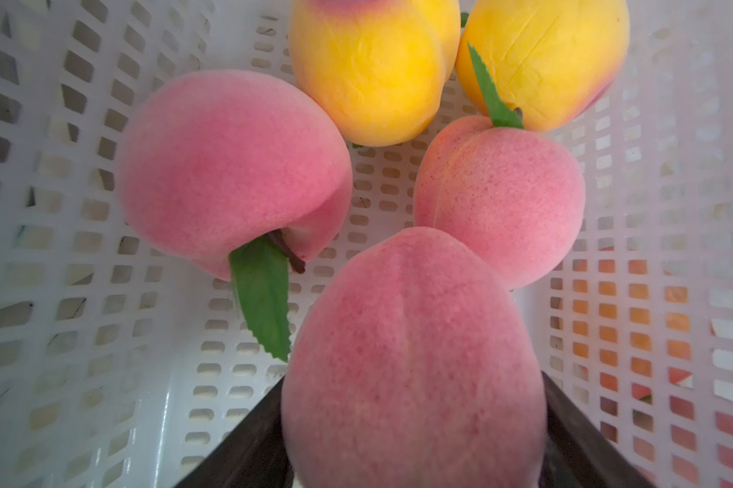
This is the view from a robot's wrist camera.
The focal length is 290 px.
gripper centering move for the pink peach at (412, 371): Right by 0.000 m, up by 0.033 m
